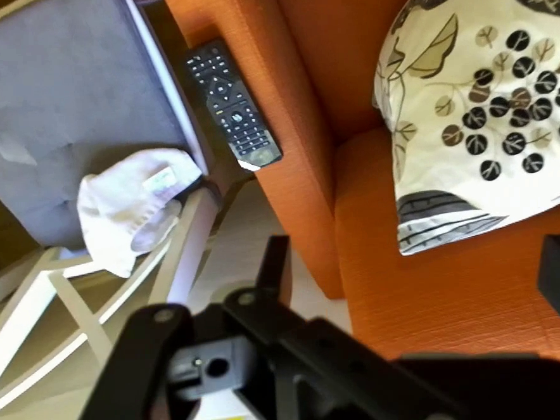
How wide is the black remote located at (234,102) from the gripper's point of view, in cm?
Roughly 5.2 centimeters.
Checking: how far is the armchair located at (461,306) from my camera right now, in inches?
18.3 inches.
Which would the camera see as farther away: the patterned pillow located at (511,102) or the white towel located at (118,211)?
That's the white towel.
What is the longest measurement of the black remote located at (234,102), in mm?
159 millimeters.
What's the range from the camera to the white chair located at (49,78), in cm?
I'd say 76.0 centimeters.
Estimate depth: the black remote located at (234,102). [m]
Approximately 0.543 meters.
